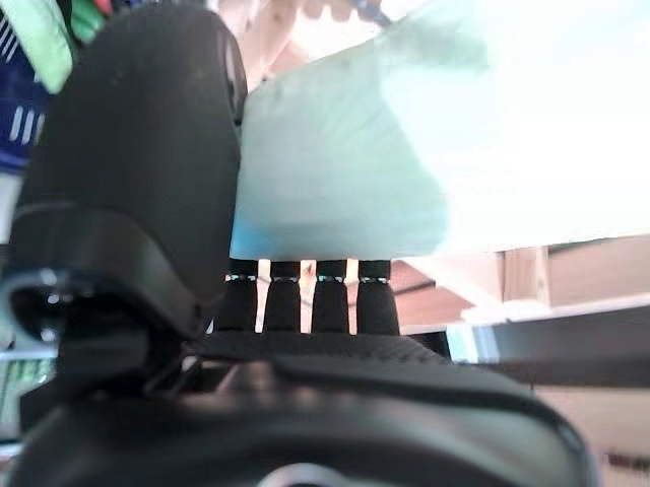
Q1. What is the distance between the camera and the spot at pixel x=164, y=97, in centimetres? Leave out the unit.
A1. 6.0

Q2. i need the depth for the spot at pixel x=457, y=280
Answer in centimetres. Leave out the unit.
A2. 30.1

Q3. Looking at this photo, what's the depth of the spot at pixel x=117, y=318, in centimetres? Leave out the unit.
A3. 5.2

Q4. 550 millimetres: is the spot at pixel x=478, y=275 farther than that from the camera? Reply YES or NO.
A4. NO

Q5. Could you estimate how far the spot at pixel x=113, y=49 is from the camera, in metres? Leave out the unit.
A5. 0.061

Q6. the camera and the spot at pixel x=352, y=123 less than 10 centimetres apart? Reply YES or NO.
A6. YES

